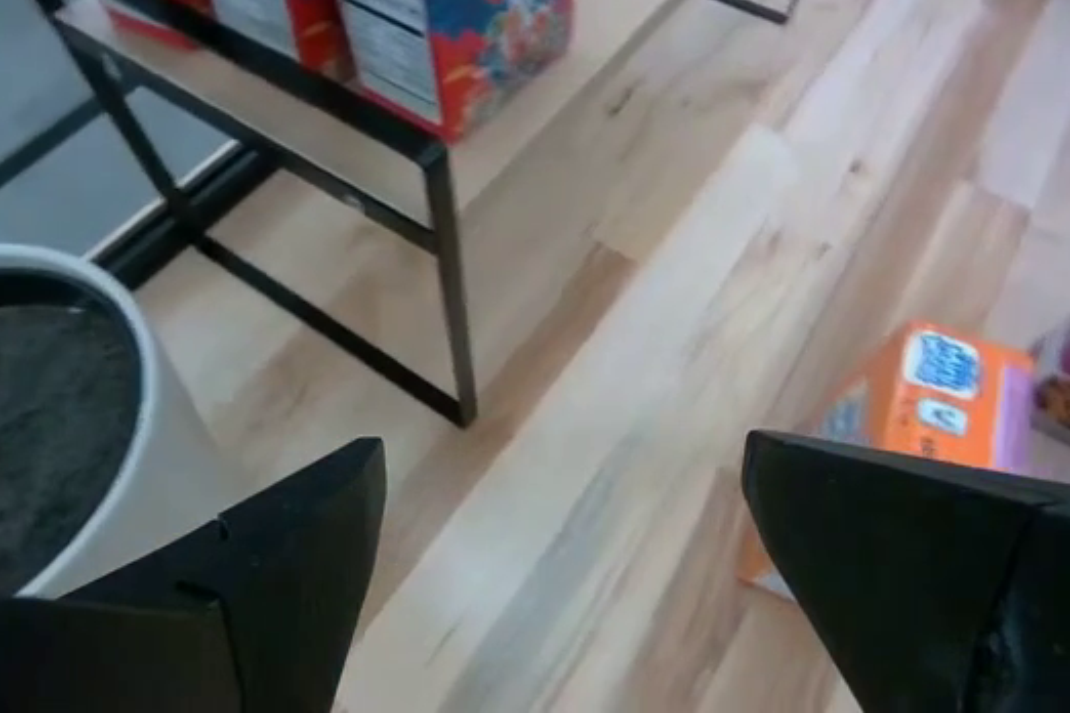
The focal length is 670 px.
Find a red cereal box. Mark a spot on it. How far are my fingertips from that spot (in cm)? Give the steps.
Where the fingertips would meet: pixel (563, 467), depth: about 11.0 cm
Red cereal box: pixel (458, 35), depth: about 19.7 cm
Forward = object depth - fingertip depth = 19.7 - 11.0 = 8.7 cm
Right of the fingertips: about -2.3 cm
Down from the fingertips: about -11.3 cm
Total distance = sqrt(forward^2 + right^2 + down^2) = sqrt(8.7^2 + (-2.3)^2 + (-11.3)^2) = 14.4 cm
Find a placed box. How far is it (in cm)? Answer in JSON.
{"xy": [931, 404], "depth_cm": 20.1}
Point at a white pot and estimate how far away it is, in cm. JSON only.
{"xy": [175, 486], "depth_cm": 20.6}
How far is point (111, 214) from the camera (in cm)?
148.2
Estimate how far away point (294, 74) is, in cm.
19.7
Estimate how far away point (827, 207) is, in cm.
40.6
